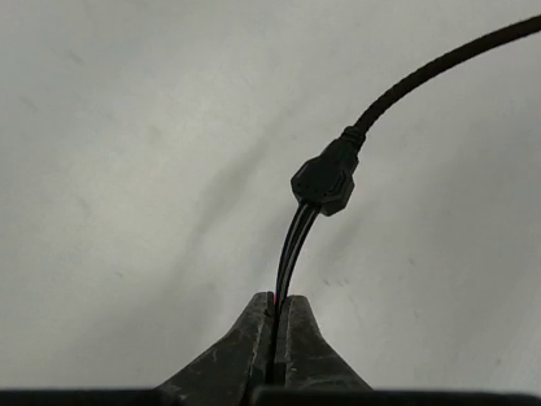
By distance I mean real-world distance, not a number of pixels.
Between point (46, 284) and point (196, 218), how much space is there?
60 millimetres

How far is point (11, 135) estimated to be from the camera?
0.193 m

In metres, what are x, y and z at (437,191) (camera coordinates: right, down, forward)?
(0.077, -0.005, 0.231)

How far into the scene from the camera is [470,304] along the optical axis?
8.97 inches

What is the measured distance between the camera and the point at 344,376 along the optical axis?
83mm

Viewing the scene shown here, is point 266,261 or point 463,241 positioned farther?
point 463,241

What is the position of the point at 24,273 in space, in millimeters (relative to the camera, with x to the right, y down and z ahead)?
(-89, 26, 187)

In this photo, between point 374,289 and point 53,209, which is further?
point 374,289

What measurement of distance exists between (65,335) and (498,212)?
19.6cm

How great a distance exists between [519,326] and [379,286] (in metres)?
0.076

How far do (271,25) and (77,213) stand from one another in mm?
111

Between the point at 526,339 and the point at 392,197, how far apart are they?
3.79 inches

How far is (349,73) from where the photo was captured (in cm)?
22.8

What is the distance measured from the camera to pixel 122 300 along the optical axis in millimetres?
193

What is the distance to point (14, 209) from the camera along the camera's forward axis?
18.9 centimetres

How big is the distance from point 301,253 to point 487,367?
105 mm

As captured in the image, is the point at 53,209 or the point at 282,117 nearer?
the point at 53,209

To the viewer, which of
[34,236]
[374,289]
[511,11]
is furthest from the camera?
[511,11]

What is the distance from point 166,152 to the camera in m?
0.205

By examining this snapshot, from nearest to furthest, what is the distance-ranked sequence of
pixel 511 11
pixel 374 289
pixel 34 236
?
pixel 34 236, pixel 374 289, pixel 511 11

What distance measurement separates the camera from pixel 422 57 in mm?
238

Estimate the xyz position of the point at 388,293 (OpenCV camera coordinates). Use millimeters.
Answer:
(52, 40, 219)

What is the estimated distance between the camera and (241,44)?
8.60 inches
